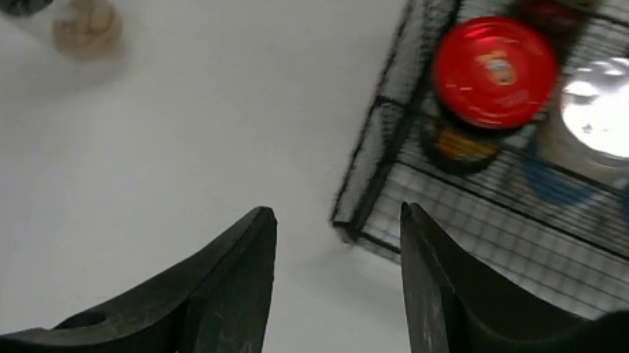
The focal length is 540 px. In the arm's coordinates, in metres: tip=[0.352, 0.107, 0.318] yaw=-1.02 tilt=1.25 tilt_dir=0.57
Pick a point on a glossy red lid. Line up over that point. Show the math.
Glossy red lid: at (495, 67)
Spot straight below the gripper: (386, 310)
Gap right in the image ≈ 0.072 m
Gap up in the image ≈ 0.111 m
Image right, in the arm's axes = (cos(yaw), sin(yaw)) = (cos(-1.02), sin(-1.02)) = (0.523, -0.852)
Image up, in the arm's axes = (-sin(yaw), cos(yaw)) = (0.852, 0.523)
Move = gap right · image right + gap up · image up = 0.072 · (0.523, -0.852) + 0.111 · (0.852, 0.523) = (0.132, -0.003) m
Goal = tip + move = (0.352, 0.107) + (0.132, -0.003) = (0.484, 0.104) m
Distance to move = √(0.132² + (-0.003)²) = 0.132 m
Lined up to begin with (within 0.02 m)? 0.132 ≥ 0.02, so no
